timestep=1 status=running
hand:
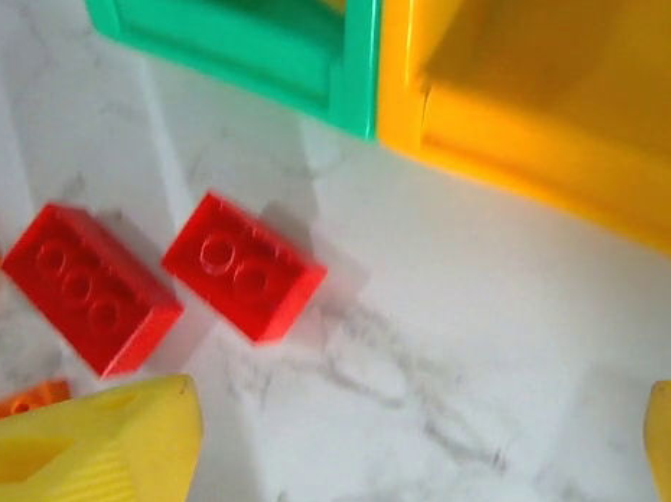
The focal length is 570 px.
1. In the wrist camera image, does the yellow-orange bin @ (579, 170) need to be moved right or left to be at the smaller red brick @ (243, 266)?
left
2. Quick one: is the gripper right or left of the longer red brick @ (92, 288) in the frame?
right
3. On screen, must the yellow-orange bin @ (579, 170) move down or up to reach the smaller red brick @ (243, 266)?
down
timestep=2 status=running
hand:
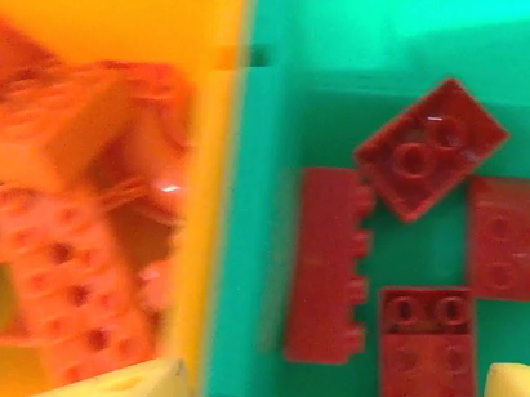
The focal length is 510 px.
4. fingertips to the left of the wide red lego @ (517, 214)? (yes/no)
Yes.
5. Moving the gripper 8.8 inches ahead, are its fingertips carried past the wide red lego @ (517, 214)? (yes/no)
Yes.
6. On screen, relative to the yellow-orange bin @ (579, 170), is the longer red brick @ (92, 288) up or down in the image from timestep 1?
down
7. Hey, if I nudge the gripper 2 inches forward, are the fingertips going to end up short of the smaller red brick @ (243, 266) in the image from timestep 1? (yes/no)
Yes.
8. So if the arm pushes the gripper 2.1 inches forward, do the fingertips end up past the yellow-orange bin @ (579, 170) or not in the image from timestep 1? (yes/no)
No.
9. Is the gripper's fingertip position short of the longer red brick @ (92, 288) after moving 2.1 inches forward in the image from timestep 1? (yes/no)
Yes.
